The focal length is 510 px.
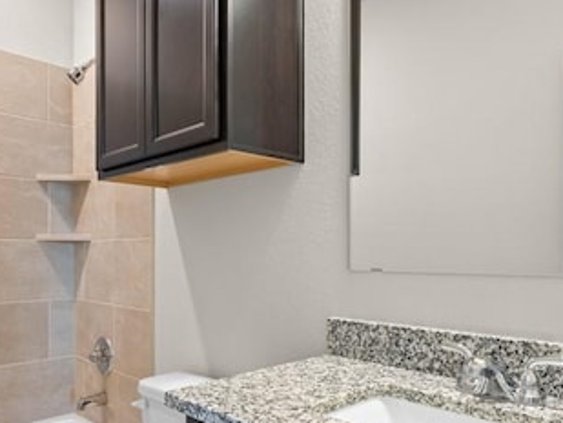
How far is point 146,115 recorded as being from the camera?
153 centimetres

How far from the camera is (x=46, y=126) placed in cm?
244

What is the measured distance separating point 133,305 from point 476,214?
144cm

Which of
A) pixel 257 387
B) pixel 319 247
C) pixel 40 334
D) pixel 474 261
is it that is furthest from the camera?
pixel 40 334

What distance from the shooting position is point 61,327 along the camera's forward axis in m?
2.39

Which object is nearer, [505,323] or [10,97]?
[505,323]

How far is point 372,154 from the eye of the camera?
1410 millimetres

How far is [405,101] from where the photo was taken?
4.52 ft

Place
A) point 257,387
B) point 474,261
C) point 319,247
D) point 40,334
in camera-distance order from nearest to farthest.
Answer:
point 257,387, point 474,261, point 319,247, point 40,334

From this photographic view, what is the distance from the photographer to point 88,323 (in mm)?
2359

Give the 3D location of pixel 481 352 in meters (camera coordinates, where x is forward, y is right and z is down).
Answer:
(1.16, 0.43, 0.32)

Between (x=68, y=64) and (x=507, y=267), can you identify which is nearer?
(x=507, y=267)

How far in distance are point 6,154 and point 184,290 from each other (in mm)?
1160

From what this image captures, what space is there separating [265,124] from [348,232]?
0.37 meters

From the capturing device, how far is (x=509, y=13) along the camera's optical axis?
1.25m

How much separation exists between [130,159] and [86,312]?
1154 mm

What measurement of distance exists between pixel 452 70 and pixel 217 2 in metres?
0.60

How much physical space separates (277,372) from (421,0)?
98 centimetres

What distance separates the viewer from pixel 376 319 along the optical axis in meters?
1.35

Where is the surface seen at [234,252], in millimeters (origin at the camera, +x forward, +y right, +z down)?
(1706, -170, 144)

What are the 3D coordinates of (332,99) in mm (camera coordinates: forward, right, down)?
(1488, 127, -301)

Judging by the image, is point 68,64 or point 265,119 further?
point 68,64

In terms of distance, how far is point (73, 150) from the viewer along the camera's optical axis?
2.52 metres
